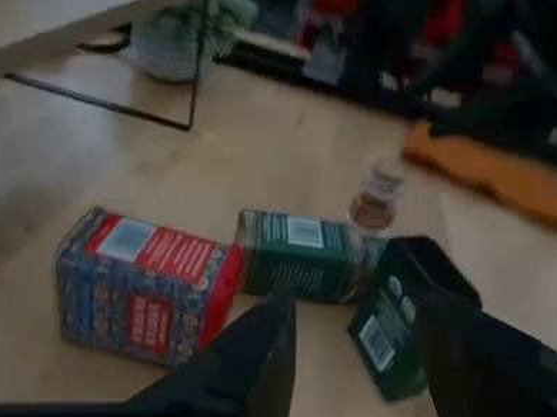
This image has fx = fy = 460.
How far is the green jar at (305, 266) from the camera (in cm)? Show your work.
Actual size ≈ 5.5 cm
Endpoints: (301, 298), (312, 217)
Size in pixels = √((312 - 301)² + (298 - 217)²) = 82 px
Depth = focal length × actual size / size in pixels = 460 × 5.5 / 82 = 30.9 cm
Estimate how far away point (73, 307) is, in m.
0.227
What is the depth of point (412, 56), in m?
0.615
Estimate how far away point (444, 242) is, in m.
0.429
